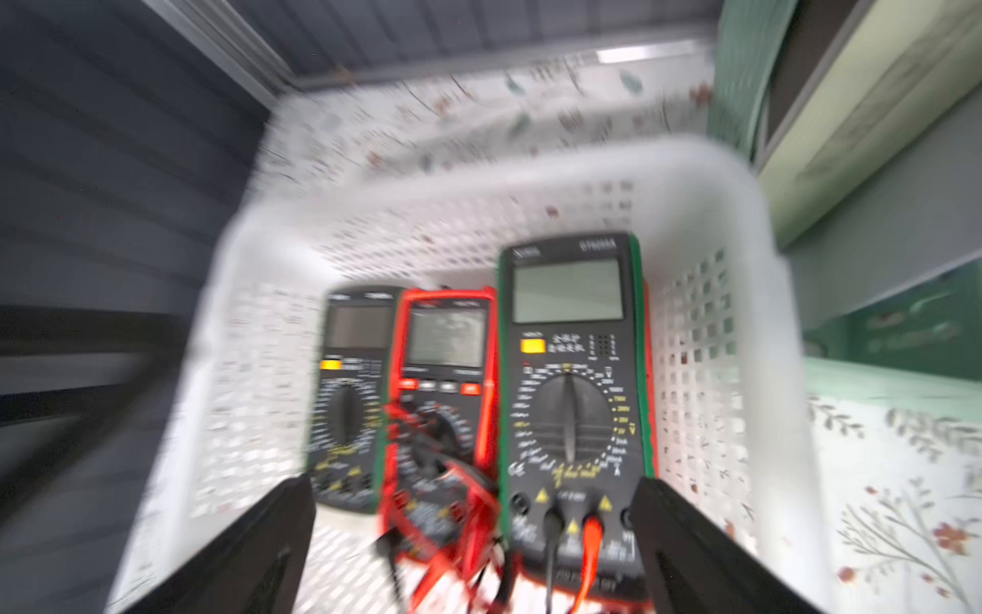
(1) Which one, the red multimeter near 438,508 or the basket near 424,231, is farther from the gripper's fingertips?
A) the basket
B) the red multimeter
Solution: A
(2) Is the small black multimeter near 346,451 to the right of the tool center point of the end effector?
A) Yes
B) No
Solution: B
(3) If the robot picked up the basket near 424,231, which way would it have to carry it in the image to reach the small black multimeter near 346,451, down or up?
A) up
B) down
Solution: B
